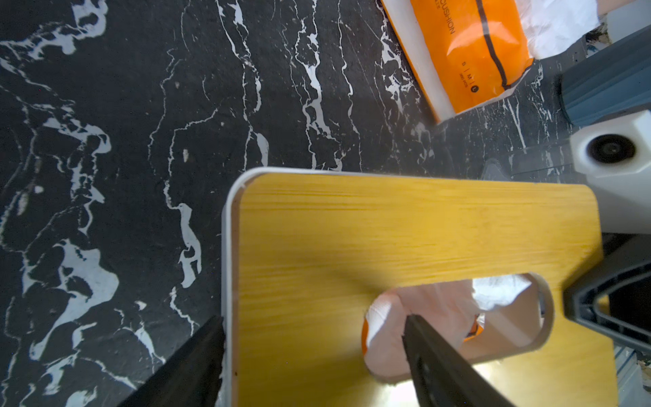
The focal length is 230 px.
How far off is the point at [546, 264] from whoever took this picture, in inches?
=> Roughly 5.0 inches.
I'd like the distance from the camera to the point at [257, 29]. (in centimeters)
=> Looks like 18.4 centimeters.
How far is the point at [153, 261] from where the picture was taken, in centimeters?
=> 14.4 centimeters or so.
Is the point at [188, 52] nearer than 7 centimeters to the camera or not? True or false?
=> False.
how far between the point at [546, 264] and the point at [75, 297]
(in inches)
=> Roughly 10.4 inches in a straight line.
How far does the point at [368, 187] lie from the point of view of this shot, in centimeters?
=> 9.8 centimeters.
